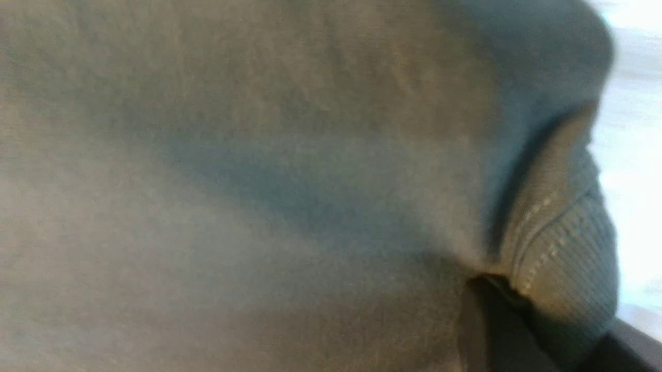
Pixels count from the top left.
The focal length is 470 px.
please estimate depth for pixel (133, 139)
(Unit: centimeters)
11.6 centimeters.
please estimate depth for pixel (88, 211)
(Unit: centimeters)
12.3 centimeters.
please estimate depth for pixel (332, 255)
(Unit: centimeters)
12.4 centimeters.
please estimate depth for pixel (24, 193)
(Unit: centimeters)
12.1 centimeters.
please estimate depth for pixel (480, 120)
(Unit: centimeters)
10.9 centimeters.
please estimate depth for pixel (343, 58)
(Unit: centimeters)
10.7 centimeters.
